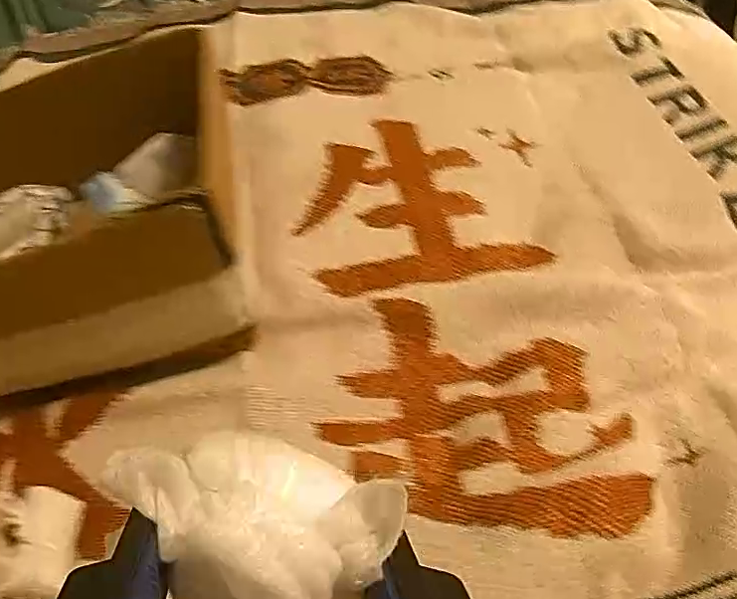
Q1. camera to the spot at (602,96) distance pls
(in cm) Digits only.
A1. 46.1

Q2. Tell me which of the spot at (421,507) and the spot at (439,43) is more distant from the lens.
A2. spot at (439,43)

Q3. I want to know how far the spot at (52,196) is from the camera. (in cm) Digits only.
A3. 35.9

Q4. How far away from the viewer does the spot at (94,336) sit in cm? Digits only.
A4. 27.6

